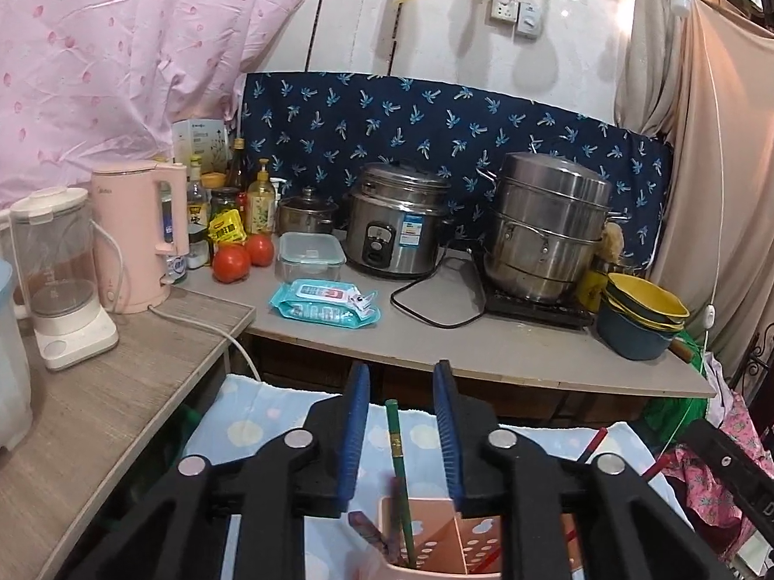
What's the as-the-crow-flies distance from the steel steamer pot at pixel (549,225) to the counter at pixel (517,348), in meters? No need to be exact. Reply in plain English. The counter lies at a distance from the steel steamer pot of about 0.27m.
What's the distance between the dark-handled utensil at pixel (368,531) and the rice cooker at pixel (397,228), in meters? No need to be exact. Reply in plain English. The dark-handled utensil and the rice cooker sit about 0.73m from each other.
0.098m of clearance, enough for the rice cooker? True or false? False
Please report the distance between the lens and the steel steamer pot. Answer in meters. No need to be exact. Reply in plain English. The steel steamer pot sits 0.72m from the camera.
